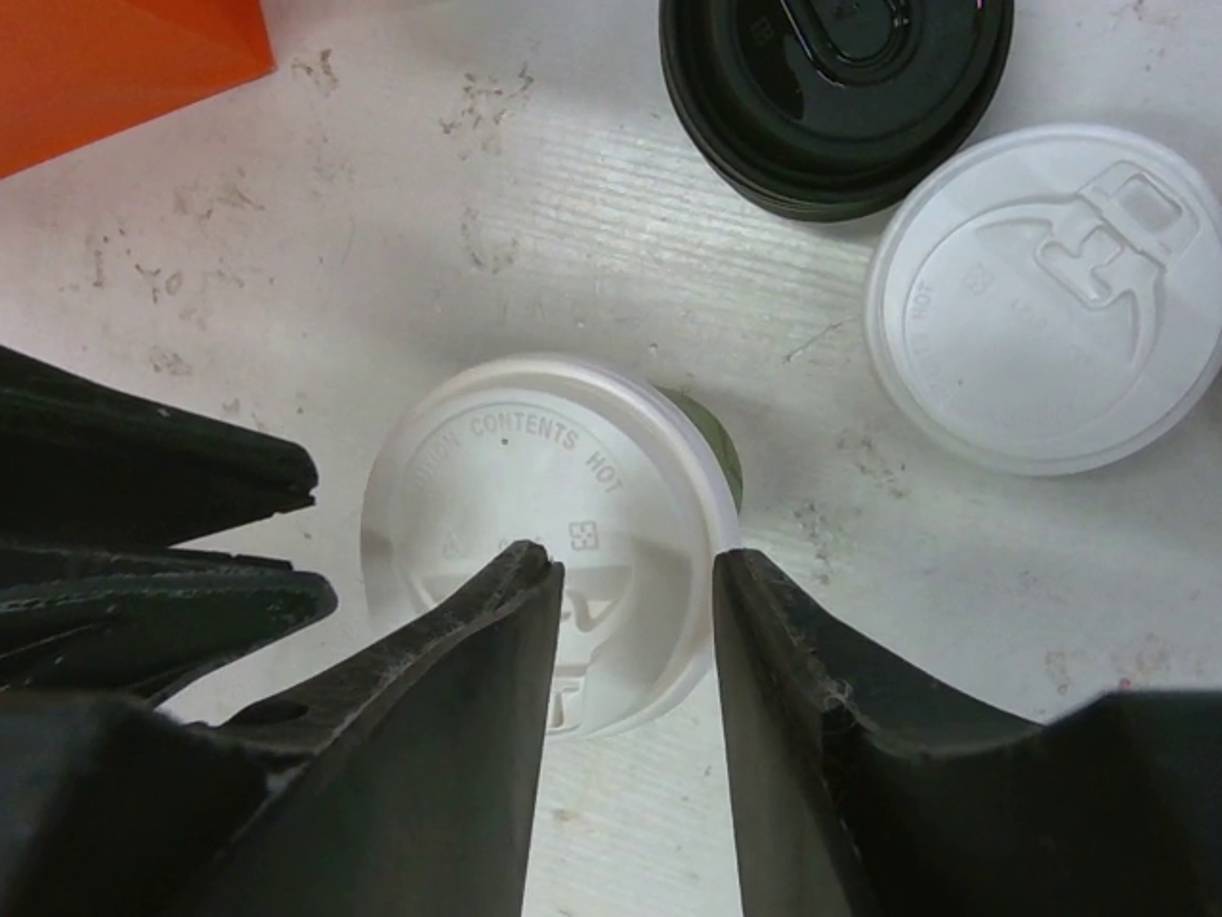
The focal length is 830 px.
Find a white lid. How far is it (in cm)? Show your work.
Position in the image: (1056, 272)
Endpoints: (1054, 127), (1054, 474)
Size in pixels = 474 − 127 = 347 px
Physical size ≈ 8.6 cm
Distance = focal length × physical size / size in pixels = 830 × 8.6 / 347 = 20.6 cm
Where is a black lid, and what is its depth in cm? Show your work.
Position in the image: (831, 90)
Endpoints: (678, 110), (984, 110)
Size in pixels = 984 − 678 = 306 px
Physical size ≈ 7.8 cm
Distance = focal length × physical size / size in pixels = 830 × 7.8 / 306 = 21.2 cm
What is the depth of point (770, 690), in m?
0.086
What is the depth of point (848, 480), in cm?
27.5
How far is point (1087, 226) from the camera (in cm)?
19.9
